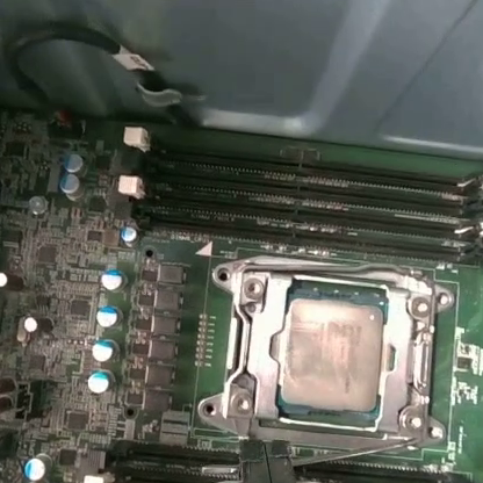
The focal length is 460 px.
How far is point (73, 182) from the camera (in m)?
0.19
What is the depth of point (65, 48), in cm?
15.2
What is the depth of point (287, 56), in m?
0.15
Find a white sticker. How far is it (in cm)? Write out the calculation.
Location: (132, 62)
Opposite edges: (117, 54), (150, 70)
Size in the image = sqrt((150 - 117)**2 + (70 - 54)**2) = 37 px
True size ~ 1.2 cm
Distance = focal length * true size / size in the image = 460 * 1.2 / 37 = 14.9 cm
